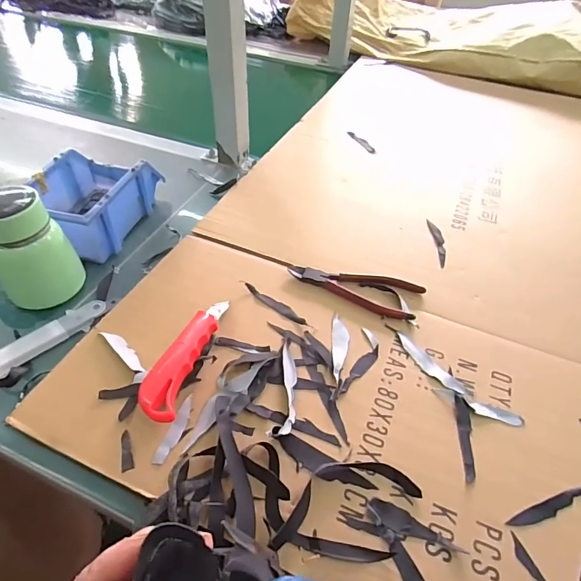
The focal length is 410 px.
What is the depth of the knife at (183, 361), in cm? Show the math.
Edges: (220, 302), (161, 423)
Actual span across the view: about 13.3 cm
Span in pixels = sqrt((220 - 161)^2 + (423 - 302)^2) = 135 px
Distance = focal length * actual span / span in pixels = 410 * 13.3 / 135 = 40.4 cm
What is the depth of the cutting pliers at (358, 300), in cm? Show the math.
Edges: (287, 269), (426, 292)
Actual span across the view: about 16.7 cm
Span in pixels = sqrt((426 - 287)^2 + (292 - 269)^2) = 141 px
Distance = focal length * actual span / span in pixels = 410 * 16.7 / 141 = 48.6 cm
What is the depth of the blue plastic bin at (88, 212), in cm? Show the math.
Edges: (74, 249), (158, 171)
Actual span across the view: about 15.4 cm
Span in pixels = sqrt((158 - 74)^2 + (249 - 171)^2) = 115 px
Distance = focal length * actual span / span in pixels = 410 * 15.4 / 115 = 54.9 cm
